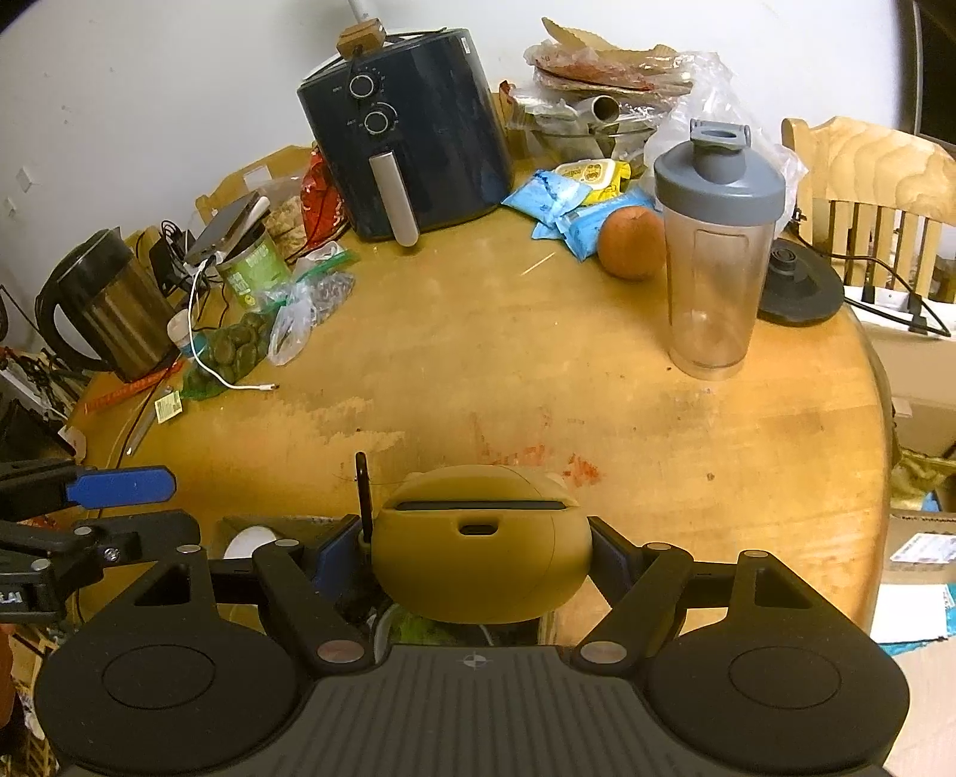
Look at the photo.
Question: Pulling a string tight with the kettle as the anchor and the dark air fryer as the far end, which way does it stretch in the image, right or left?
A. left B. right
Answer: B

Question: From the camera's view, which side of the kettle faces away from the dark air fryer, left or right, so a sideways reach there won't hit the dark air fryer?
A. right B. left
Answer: B

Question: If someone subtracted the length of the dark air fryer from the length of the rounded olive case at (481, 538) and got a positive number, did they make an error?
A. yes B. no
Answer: A

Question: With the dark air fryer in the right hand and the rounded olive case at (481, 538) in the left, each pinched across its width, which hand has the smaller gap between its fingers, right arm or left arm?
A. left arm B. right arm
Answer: A

